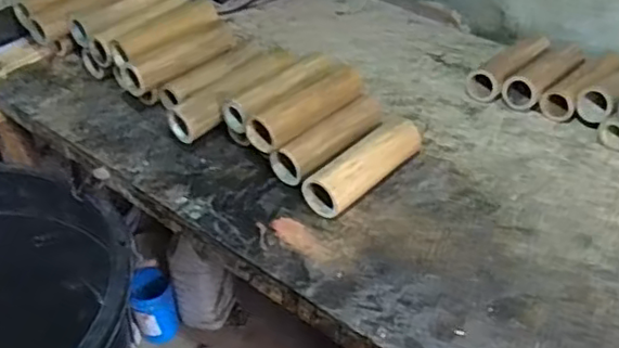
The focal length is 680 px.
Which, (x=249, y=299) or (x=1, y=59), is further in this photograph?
(x=249, y=299)

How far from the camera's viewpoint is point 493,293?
0.753 metres

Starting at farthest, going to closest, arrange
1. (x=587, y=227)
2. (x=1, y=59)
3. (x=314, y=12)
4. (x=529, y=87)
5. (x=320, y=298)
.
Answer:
(x=314, y=12), (x=1, y=59), (x=529, y=87), (x=587, y=227), (x=320, y=298)

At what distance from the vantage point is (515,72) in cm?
103.9

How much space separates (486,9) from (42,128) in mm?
790

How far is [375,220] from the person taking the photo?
851mm

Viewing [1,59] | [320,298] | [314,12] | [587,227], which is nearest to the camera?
[320,298]

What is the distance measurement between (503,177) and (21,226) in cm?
72.2

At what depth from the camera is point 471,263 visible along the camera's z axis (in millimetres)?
785

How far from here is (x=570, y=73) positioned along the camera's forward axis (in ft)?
3.418

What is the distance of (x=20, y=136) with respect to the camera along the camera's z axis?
1.194 meters

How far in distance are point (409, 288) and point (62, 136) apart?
576mm

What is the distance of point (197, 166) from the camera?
953 millimetres

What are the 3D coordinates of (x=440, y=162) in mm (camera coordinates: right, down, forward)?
(183, -17, 946)

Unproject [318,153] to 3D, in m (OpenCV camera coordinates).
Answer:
(0.012, -0.027, 0.902)

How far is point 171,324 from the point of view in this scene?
1.367m

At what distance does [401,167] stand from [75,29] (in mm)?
581

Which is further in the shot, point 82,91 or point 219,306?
point 219,306

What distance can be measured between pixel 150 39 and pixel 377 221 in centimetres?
45.8

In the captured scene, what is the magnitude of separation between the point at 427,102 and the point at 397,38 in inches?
8.83

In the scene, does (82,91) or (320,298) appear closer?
(320,298)

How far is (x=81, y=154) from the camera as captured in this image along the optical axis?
99.4 centimetres

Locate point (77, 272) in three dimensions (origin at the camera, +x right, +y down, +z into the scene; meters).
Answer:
(-0.370, 0.158, 1.079)
